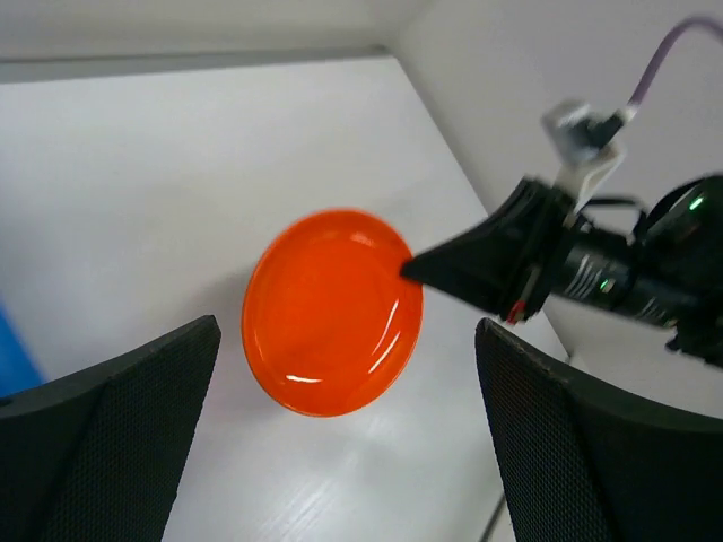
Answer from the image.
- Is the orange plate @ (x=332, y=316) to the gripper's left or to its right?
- Left.
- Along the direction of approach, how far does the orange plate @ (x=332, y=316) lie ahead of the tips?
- 102 mm.
